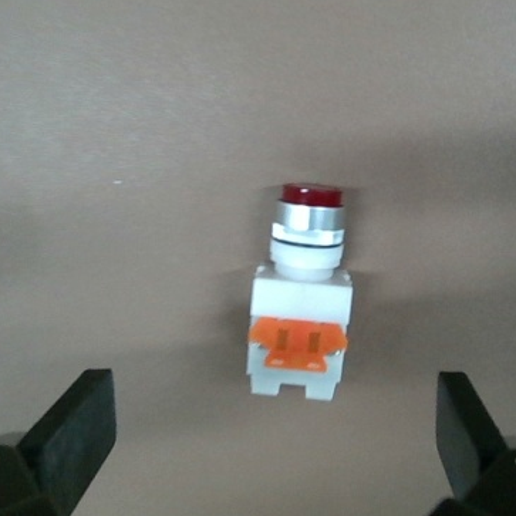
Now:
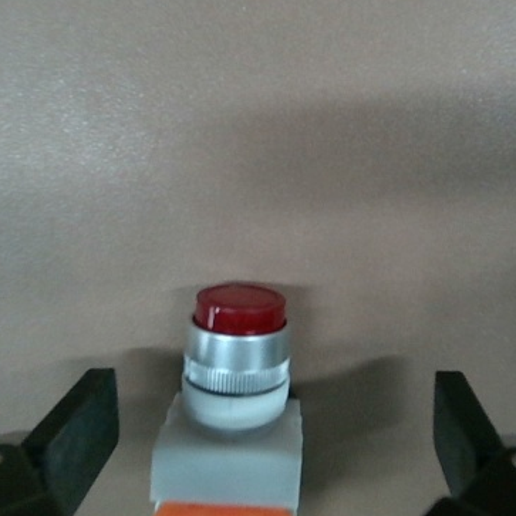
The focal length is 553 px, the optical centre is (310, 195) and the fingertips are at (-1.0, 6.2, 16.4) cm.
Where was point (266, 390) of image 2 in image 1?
[328, 246]
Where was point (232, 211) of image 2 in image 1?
[304, 140]
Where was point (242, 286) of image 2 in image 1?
[309, 185]
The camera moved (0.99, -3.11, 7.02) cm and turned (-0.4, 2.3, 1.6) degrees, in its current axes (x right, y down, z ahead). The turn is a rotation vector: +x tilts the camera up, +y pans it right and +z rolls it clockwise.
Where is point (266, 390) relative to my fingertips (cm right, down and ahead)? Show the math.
Same point in image 1: (328, 246)
Lens distortion: small
Without the rotation = (328, 246) rotated by (0.4, -2.3, -1.6) degrees = (307, 242)
Disparity in y = 242 - 390 = -148 px
Pixels from centre = 242 - 195 = 47 px
Depth = (focal length × move down - pixels from centre × move ahead) / disparity = (553 × (-3.11) - 47 × 7.02) / (-148) = (-1719.83 - 329.94) / (-148) = -2049.77 / (-148) = 13.8 cm
Right of the camera = (x - centre x) × depth / focal length = (266 - 310) × 13.8 / 553 = -1.1 cm
Down from the camera = (y - centre y) × depth / focal length = (390 - 195) × 13.8 / 553 = 4.9 cm
Offset = (right, down, depth) - fingertips = (-1.1, 4.9, 13.8) - (-1.0, 6.2, 16.4) = (-0.1, -1.3, -2.6) cm
If I closed now, would that point be between the fingertips? maybe
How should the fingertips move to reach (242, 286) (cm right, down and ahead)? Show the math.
Same point in image 1: (309, 185)
Lens distortion: small
Without the rotation = (309, 185) rotated by (0.4, -2.3, -1.6) degrees = (286, 181)
Disparity in y = 181 - 286 = -105 px
Pixels from centre = 181 - 195 = -14 px
Depth = (focal length × move down - pixels from centre × move ahead) / disparity = (553 × (-3.11) - (-14) × 7.02) / (-105) = (-1719.83 - (-98.28)) / (-105) = -1621.55 / (-105) = 15.4 cm
Right of the camera = (x - centre x) × depth / focal length = (242 - 310) × 15.4 / 553 = -1.9 cm
Down from the camera = (y - centre y) × depth / focal length = (286 - 195) × 15.4 / 553 = 2.5 cm
Offset = (right, down, depth) - fingertips = (-1.9, 2.5, 15.4) - (-1.0, 6.2, 16.4) = (-0.9, -3.7, -1.0) cm
If I closed now, would that point be between the fingertips? no
